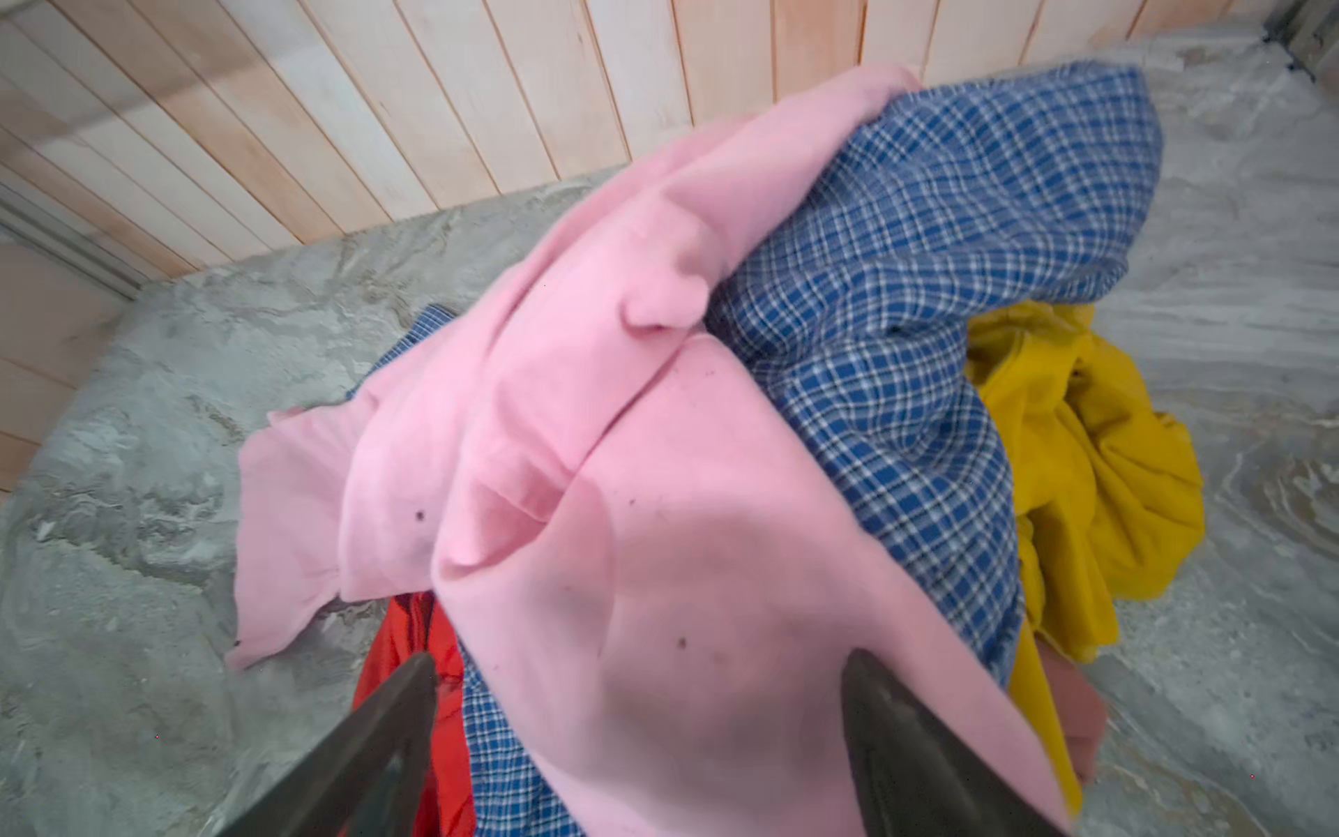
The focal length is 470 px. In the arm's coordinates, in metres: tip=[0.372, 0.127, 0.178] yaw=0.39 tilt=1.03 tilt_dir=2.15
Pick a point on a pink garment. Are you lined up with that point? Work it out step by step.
Pink garment: at (565, 469)
Spot straight below the gripper: (649, 678)
Gap right in the picture ~ -0.020 m
Gap up in the picture ~ 0.046 m
Picture right, in the arm's axes = (cos(yaw), sin(yaw)) = (cos(0.39), sin(0.39)) = (0.925, 0.380)
Picture up, in the arm's axes = (-sin(yaw), cos(yaw)) = (-0.380, 0.925)
Move = gap right * picture right + gap up * picture up = -0.020 * (0.925, 0.380) + 0.046 * (-0.380, 0.925) = (-0.036, 0.035) m
New position = tip + move = (0.372, 0.127) + (-0.036, 0.035) = (0.336, 0.162) m
Length of the move = sqrt((-0.036)**2 + 0.035**2) = 0.050 m
Lined up (within 0.02 m)? 0.050 >= 0.02, so no
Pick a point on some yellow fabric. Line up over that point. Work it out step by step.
Yellow fabric: at (1109, 498)
Spot straight below the gripper: (649, 678)
Gap right in the picture ~ 0.157 m
Gap up in the picture ~ 0.059 m
Picture right, in the arm's axes = (cos(yaw), sin(yaw)) = (cos(0.39), sin(0.39)) = (0.925, 0.380)
Picture up, in the arm's axes = (-sin(yaw), cos(yaw)) = (-0.380, 0.925)
Move = gap right * picture right + gap up * picture up = 0.157 * (0.925, 0.380) + 0.059 * (-0.380, 0.925) = (0.123, 0.114) m
New position = tip + move = (0.372, 0.127) + (0.123, 0.114) = (0.495, 0.241) m
Length of the move = sqrt(0.123**2 + 0.114**2) = 0.168 m
Lined up before moving (within 0.02 m)? 0.168 >= 0.02, so no
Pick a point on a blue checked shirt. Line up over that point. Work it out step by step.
Blue checked shirt: at (978, 204)
Spot straight below the gripper: (649, 678)
Gap right in the picture ~ 0.107 m
Gap up in the picture ~ 0.121 m
Picture right, in the arm's axes = (cos(yaw), sin(yaw)) = (cos(0.39), sin(0.39)) = (0.925, 0.380)
Picture up, in the arm's axes = (-sin(yaw), cos(yaw)) = (-0.380, 0.925)
Move = gap right * picture right + gap up * picture up = 0.107 * (0.925, 0.380) + 0.121 * (-0.380, 0.925) = (0.053, 0.153) m
New position = tip + move = (0.372, 0.127) + (0.053, 0.153) = (0.425, 0.280) m
Length of the move = sqrt(0.053**2 + 0.153**2) = 0.162 m
Lined up before moving (within 0.02 m)? 0.162 >= 0.02, so no
